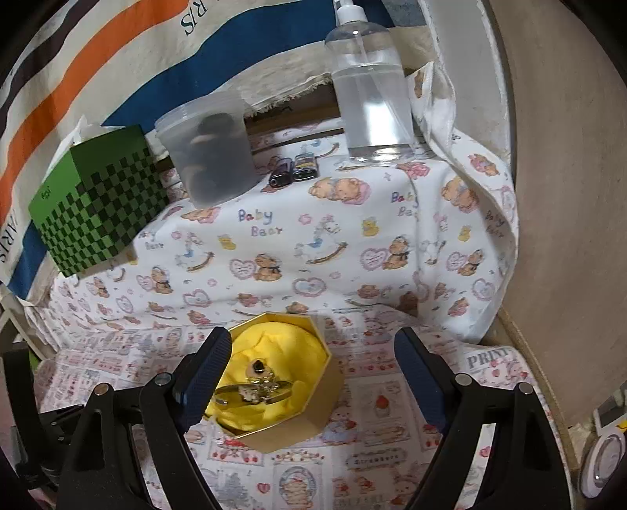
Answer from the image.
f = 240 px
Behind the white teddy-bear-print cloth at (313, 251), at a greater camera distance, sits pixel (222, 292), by 3.6 cm.
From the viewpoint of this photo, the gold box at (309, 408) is 13.6 cm away.
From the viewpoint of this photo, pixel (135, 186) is 22.6 cm away.
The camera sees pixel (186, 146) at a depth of 18.1 cm.
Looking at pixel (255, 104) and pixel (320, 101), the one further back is pixel (320, 101).
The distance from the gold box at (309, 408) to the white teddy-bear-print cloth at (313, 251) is 13.2 cm.
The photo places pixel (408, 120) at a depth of 18.5 cm.
